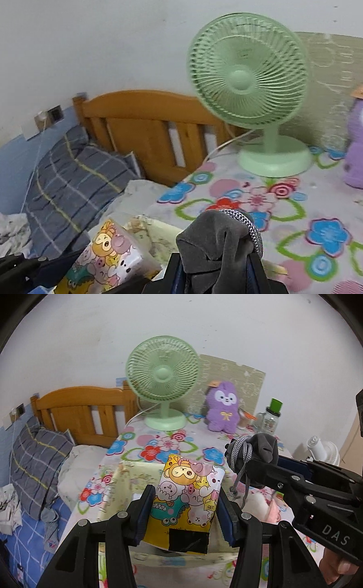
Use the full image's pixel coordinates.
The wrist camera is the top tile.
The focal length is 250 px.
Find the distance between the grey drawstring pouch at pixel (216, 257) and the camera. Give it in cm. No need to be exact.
Somewhere near 10 centimeters.
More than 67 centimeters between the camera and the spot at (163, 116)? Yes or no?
Yes
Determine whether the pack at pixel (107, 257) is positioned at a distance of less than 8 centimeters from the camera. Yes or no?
No
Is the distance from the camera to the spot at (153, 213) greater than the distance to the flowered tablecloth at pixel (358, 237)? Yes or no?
Yes
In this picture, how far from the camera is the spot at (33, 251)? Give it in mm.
Approximately 866 millimeters.
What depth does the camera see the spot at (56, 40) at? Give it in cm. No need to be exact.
The camera is 123 centimeters from the spot at (56, 40).
